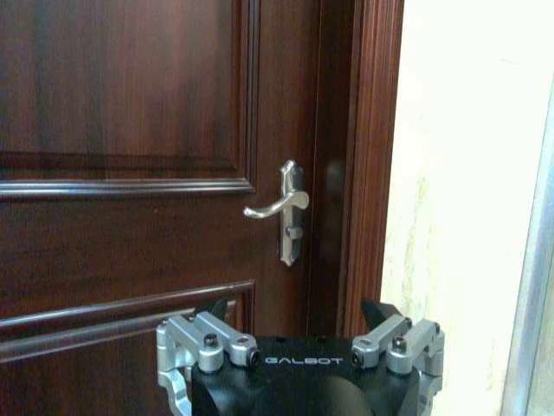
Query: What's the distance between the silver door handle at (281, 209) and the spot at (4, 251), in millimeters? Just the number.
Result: 399
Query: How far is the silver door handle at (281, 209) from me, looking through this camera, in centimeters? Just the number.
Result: 49.3
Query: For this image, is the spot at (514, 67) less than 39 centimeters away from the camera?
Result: No.
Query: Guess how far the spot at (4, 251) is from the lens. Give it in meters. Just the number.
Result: 0.386
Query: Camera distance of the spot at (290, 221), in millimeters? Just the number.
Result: 544
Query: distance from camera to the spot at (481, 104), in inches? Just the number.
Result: 23.5
